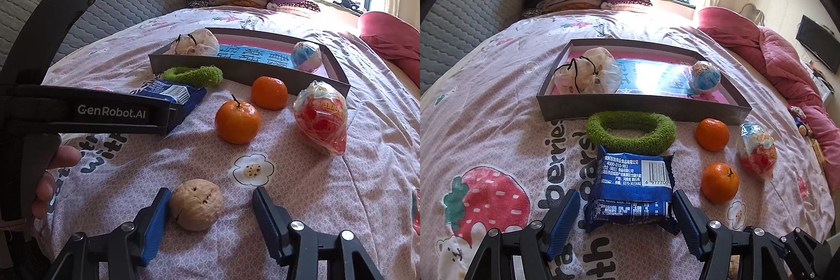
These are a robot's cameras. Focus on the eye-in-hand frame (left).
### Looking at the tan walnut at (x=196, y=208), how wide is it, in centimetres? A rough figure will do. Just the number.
3

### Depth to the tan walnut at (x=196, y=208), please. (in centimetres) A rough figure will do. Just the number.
10

